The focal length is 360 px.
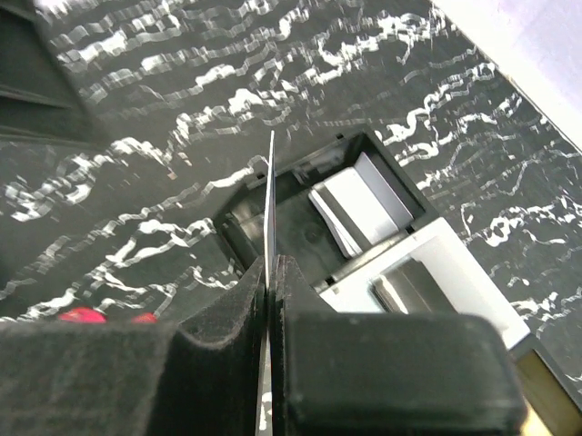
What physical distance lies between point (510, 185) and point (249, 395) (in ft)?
1.51

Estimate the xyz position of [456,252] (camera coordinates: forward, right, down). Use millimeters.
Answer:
(322, 149, 29)

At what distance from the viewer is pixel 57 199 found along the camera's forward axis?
383 millimetres

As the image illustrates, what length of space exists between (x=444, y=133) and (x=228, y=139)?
0.900ft

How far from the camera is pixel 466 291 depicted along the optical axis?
0.33 metres

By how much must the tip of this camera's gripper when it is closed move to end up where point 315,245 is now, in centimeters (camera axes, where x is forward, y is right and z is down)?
(23.8, 3.3, 0.9)

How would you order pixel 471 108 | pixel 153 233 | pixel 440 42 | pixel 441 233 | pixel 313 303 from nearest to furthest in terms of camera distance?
pixel 313 303 < pixel 441 233 < pixel 153 233 < pixel 471 108 < pixel 440 42

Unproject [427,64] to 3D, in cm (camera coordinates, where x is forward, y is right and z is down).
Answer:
(49.9, 19.1, -22.0)

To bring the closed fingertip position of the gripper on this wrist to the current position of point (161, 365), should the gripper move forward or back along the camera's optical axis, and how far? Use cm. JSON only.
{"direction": "back", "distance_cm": 11.5}

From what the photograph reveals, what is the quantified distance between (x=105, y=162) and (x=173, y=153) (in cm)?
7.6

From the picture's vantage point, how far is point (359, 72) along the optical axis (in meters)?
0.48

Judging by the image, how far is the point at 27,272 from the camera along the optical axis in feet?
1.16

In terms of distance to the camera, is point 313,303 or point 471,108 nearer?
point 313,303

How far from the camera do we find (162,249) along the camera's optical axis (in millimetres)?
374

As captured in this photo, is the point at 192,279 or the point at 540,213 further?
the point at 540,213

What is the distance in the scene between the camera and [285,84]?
464mm

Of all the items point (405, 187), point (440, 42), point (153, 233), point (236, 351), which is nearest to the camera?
point (236, 351)

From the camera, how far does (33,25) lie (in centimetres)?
17.5

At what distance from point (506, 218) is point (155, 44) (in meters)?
0.49

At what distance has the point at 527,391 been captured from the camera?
3.0cm

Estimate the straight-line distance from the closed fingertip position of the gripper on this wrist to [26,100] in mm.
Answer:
158

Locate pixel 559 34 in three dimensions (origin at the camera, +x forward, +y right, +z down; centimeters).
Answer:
(43.9, 33.2, -23.2)

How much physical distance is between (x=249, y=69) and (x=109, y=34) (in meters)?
0.19

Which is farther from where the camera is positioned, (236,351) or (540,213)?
(540,213)

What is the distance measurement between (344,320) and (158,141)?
0.43 meters

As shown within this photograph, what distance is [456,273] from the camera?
332mm

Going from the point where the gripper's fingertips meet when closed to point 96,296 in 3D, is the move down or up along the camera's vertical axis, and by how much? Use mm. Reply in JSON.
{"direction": "down", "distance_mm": 58}
